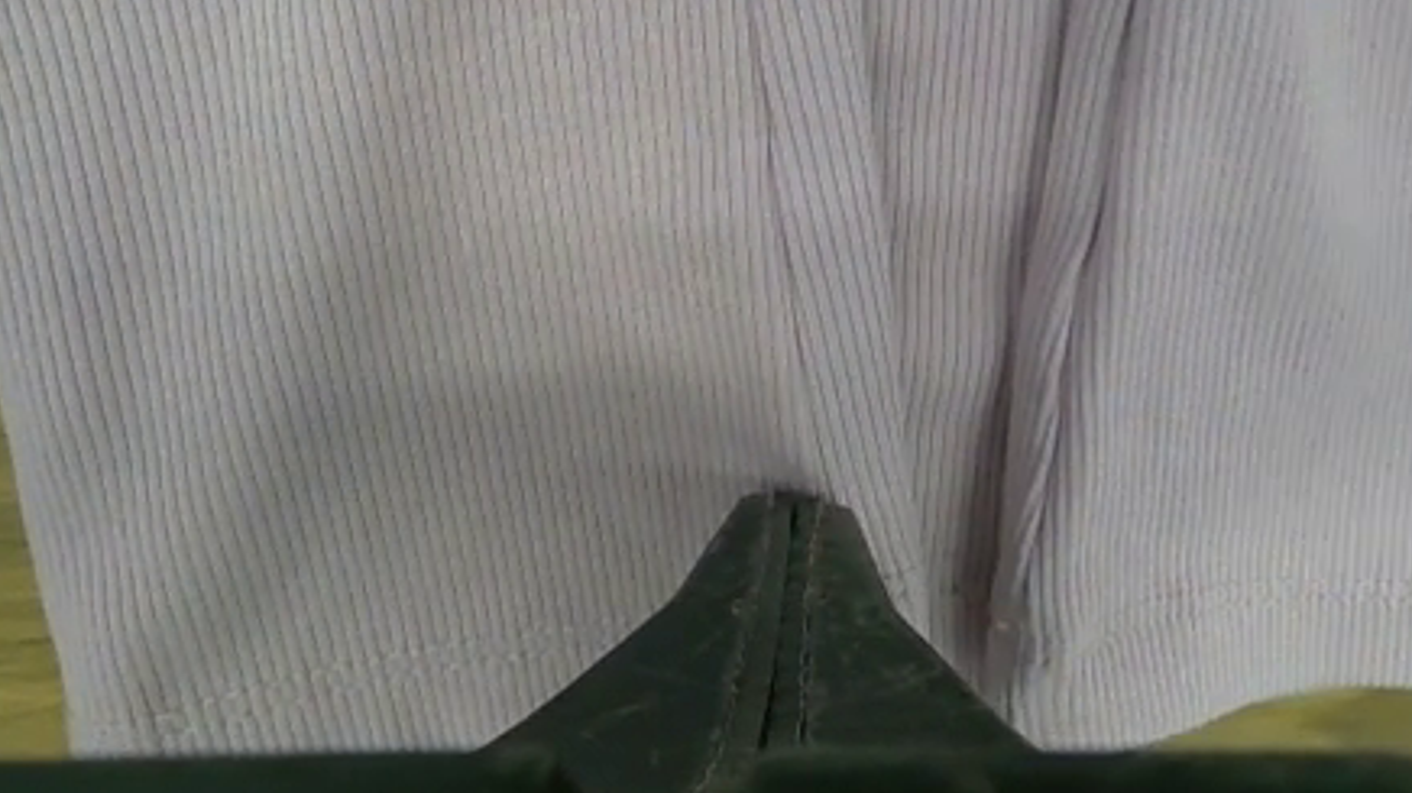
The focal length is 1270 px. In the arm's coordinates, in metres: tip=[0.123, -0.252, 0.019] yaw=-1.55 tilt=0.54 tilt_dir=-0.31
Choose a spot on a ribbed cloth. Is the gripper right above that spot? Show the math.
Ribbed cloth: pixel (1115, 95)
Where the gripper would land: (796, 524)
Offset right in the image ≈ 0.036 m
Offset up in the image ≈ 0.048 m
Image right, in the arm's axes = (cos(yaw), sin(yaw)) = (cos(-1.55), sin(-1.55)) = (0.021, -1.000)
Image up, in the arm's axes = (-sin(yaw), cos(yaw)) = (1.000, 0.021)
Move = offset right × image right + offset up × image up = 0.036 × (0.021, -1.000) + 0.048 × (1.000, 0.021) = (0.049, -0.035) m
New position = tip + move = (0.123, -0.252) + (0.049, -0.035) = (0.172, -0.287) m
Length of the move = √(0.049² + (-0.035)²) = 0.060 m
Lined up (within 0.02 m)? 0.060 ≥ 0.02, so no
